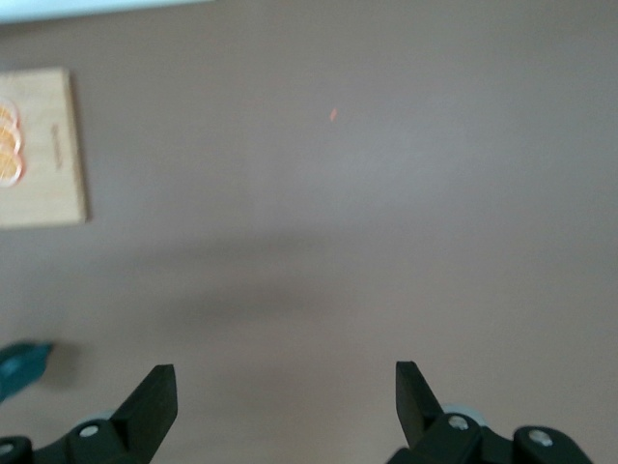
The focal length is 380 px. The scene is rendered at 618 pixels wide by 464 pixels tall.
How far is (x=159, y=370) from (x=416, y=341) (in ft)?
1.725

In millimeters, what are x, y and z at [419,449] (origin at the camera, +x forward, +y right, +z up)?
(92, 27, -53)

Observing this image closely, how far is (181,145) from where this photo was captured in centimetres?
58.6

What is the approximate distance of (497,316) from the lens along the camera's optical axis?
1.937ft

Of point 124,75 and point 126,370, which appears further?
point 126,370

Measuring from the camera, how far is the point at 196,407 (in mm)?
638

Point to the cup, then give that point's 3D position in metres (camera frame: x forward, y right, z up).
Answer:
[21,367], at (0.572, -0.448, -0.207)

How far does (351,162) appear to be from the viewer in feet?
1.886

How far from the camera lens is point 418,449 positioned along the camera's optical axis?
91 mm

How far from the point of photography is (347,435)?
2.060ft

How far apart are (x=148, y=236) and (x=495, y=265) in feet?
1.825

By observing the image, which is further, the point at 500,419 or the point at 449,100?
the point at 500,419

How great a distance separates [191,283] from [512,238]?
51.4cm

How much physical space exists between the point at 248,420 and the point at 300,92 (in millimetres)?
547

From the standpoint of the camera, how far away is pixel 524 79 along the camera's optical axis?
1.793ft

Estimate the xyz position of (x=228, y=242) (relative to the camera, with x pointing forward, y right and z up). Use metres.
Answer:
(0.600, -0.133, -0.014)

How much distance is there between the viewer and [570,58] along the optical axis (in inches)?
21.25
